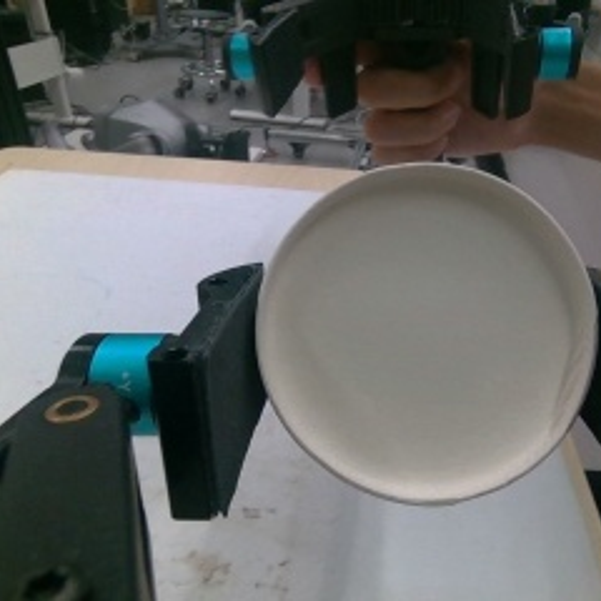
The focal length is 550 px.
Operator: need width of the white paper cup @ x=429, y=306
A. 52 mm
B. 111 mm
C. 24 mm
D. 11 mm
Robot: A
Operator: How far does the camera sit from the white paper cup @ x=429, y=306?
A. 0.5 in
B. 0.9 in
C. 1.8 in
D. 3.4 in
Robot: D
